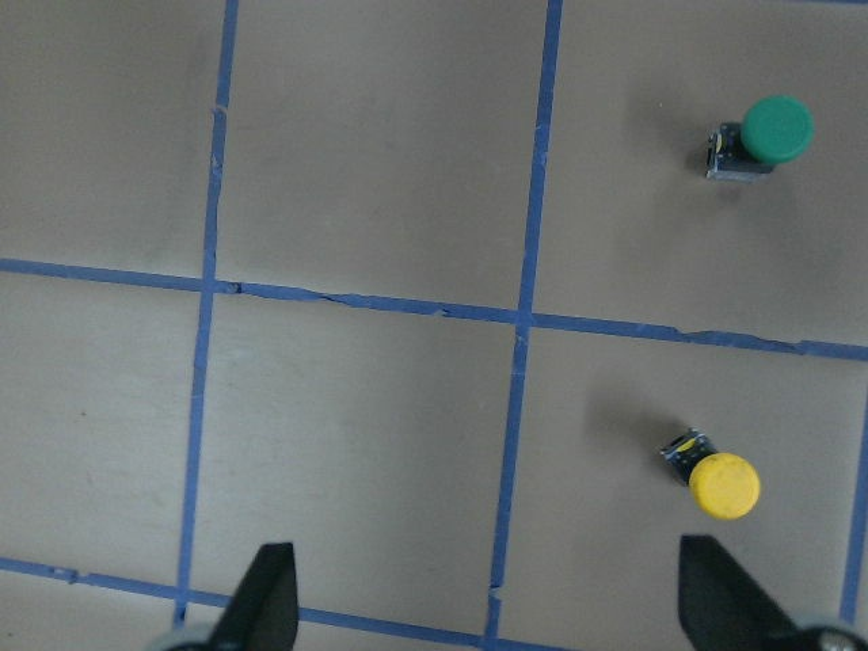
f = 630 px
<question>Give me the side offset to the yellow cap located at (724, 482), measured from the fingertips.</question>
<answer>15 centimeters to the right</answer>
<question>How far off is the yellow cap located at (724, 482) from whoever took this picture?</question>
<answer>36 centimeters</answer>
